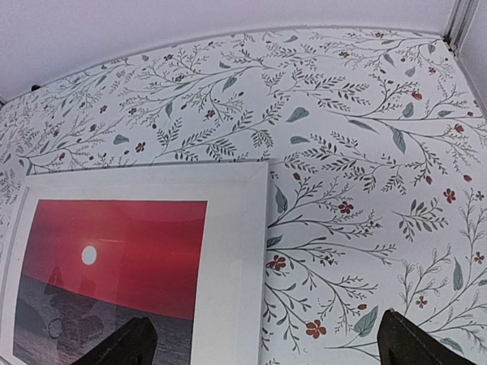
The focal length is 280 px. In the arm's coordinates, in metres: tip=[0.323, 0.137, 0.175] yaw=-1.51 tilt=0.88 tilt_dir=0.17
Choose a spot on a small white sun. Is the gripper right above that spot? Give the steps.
Small white sun: at (89, 255)
Going straight down, the gripper lands at: (288, 321)
Offset right in the picture ≈ -0.244 m
Offset up in the picture ≈ 0.069 m
Picture right, in the arm's axes = (cos(yaw), sin(yaw)) = (cos(-1.51), sin(-1.51)) = (0.061, -0.998)
Picture up, in the arm's axes = (-sin(yaw), cos(yaw)) = (0.998, 0.061)
Move = offset right × picture right + offset up × picture up = -0.244 × (0.061, -0.998) + 0.069 × (0.998, 0.061) = (0.054, 0.248) m
Goal = tip + move = (0.323, 0.137) + (0.054, 0.248) = (0.377, 0.385) m
Distance to move = √(0.054² + 0.248²) = 0.254 m
Lined up (within 0.02 m)? 0.254 ≥ 0.02, so no
